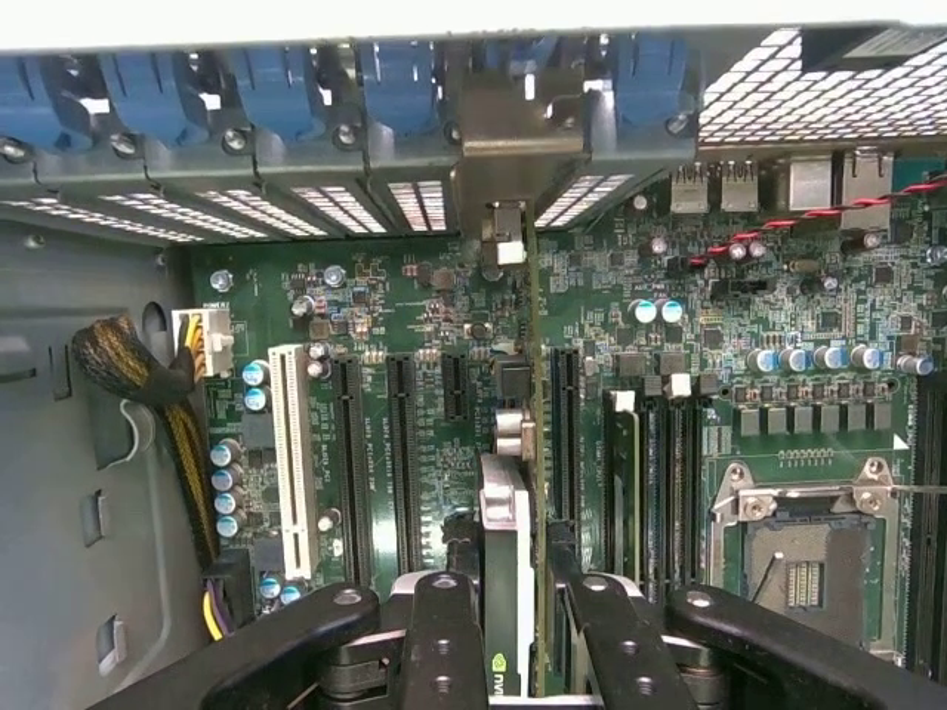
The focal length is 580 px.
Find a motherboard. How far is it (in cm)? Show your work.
Position in the image: (728, 395)
Endpoints: (205, 388), (914, 430)
Size in pixels = √((914 - 205)² + (430 - 388)²) = 710 px
True size ≈ 27.7 cm
Distance from the camera = focal length × true size / size in pixels = 580 × 27.7 / 710 = 22.6 cm
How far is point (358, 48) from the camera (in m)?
0.095
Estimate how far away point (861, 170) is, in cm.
18.9
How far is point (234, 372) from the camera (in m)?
0.218
